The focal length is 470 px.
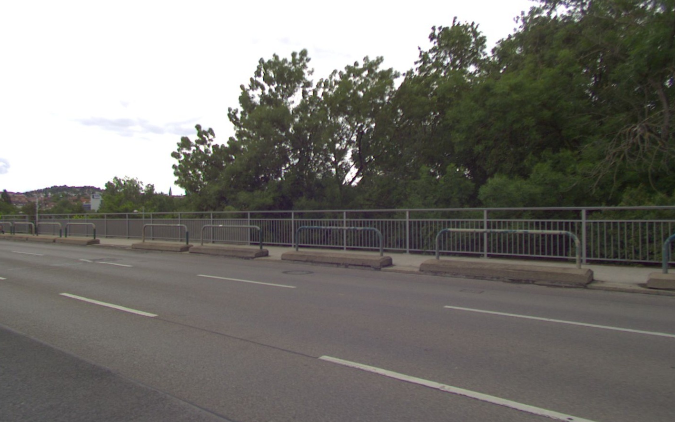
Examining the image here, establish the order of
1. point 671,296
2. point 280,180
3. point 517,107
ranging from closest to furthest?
point 671,296 → point 517,107 → point 280,180

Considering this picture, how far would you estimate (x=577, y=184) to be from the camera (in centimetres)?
1390

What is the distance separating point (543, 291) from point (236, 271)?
6.73 meters

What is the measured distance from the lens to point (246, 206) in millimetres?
20327

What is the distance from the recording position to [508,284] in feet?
32.0

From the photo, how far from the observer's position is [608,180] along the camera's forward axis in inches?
568

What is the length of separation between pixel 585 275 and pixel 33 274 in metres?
12.2

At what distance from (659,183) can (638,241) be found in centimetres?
489

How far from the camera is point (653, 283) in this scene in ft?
28.4

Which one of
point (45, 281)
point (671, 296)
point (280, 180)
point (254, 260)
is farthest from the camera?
point (280, 180)

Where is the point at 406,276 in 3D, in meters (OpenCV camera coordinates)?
(1.49, 1.40, 10.62)

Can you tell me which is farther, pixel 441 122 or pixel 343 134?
pixel 441 122

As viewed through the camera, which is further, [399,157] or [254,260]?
[399,157]

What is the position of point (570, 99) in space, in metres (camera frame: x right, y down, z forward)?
(7.85, -3.67, 17.02)

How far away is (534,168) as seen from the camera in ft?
55.9

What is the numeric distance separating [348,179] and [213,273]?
10.5 meters

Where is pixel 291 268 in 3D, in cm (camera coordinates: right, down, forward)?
(-122, 145, 1230)

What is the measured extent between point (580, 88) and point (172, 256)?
1522 cm

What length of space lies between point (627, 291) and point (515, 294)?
194 centimetres

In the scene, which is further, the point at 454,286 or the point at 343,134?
the point at 343,134

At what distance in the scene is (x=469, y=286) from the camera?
9507 millimetres

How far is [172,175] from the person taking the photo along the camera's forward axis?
23631 millimetres

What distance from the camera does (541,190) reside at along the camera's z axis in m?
14.0
